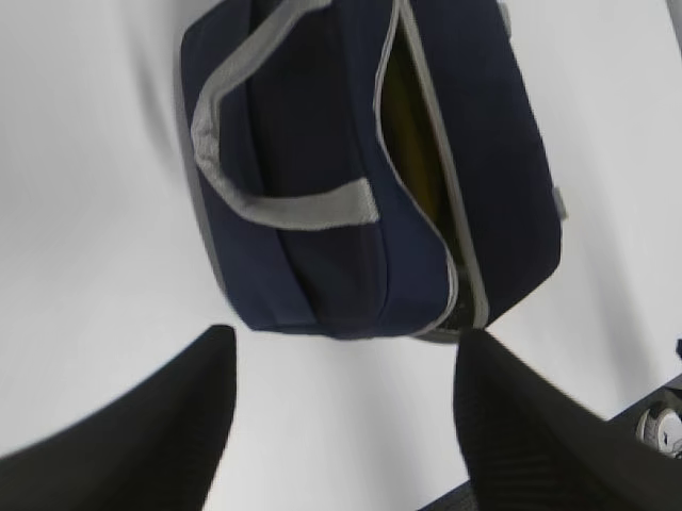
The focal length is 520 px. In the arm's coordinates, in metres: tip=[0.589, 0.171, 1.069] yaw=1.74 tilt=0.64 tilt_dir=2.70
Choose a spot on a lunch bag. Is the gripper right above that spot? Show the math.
Lunch bag: at (319, 160)
Going straight down, the gripper lands at: (187, 331)
Error right in the picture ≈ 0.029 m
Error up in the picture ≈ 0.082 m
Picture right, in the arm's axes = (cos(yaw), sin(yaw)) = (cos(1.74), sin(1.74)) = (-0.168, 0.986)
Picture up, in the arm's axes = (-sin(yaw), cos(yaw)) = (-0.986, -0.168)
Move = error right × picture right + error up × picture up = 0.029 × (-0.168, 0.986) + 0.082 × (-0.986, -0.168) = (-0.086, 0.015) m
New position = tip + move = (0.589, 0.171) + (-0.086, 0.015) = (0.503, 0.186) m
Distance to move = √((-0.086)² + 0.015²) = 0.087 m
Lined up (within 0.02 m)? 0.087 ≥ 0.02, so no
